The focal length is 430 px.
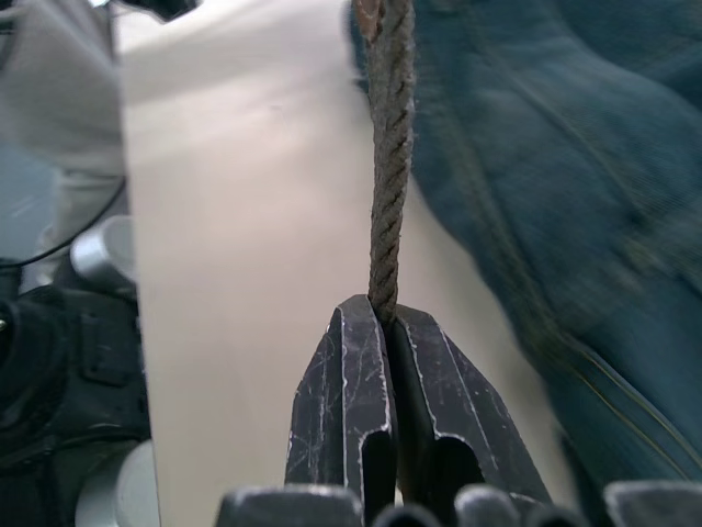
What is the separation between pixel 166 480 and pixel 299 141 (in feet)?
0.648

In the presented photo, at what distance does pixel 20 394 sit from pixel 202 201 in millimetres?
171

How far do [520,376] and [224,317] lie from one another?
147 millimetres

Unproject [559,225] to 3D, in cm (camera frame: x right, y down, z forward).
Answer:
(8.0, -1.3, 16.5)

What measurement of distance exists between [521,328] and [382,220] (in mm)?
110

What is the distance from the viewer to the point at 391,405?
0.199 feet

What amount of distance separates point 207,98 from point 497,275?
24.5cm

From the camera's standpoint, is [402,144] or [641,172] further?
[641,172]

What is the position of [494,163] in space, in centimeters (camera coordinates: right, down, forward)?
(6.3, -4.3, 19.0)

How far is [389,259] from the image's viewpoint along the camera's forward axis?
0.265ft

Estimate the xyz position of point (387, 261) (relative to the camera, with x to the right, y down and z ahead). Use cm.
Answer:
(0.7, 0.0, 8.1)

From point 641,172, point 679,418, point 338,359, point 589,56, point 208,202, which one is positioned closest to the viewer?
point 338,359

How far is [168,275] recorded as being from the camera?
24.9 cm

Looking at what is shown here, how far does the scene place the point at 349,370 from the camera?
0.216 feet

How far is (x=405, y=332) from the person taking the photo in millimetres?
77

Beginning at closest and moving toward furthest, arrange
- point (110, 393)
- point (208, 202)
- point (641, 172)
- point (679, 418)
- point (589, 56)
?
point (679, 418)
point (641, 172)
point (589, 56)
point (208, 202)
point (110, 393)

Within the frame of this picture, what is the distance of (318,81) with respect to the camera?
0.288 meters

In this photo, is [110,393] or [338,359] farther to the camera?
[110,393]

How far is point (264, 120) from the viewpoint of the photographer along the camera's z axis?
11.21 inches

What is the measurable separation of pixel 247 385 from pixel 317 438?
0.526 feet

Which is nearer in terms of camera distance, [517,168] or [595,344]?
[595,344]

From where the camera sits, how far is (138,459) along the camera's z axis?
32.2 centimetres

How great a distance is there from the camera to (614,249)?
15.5 cm
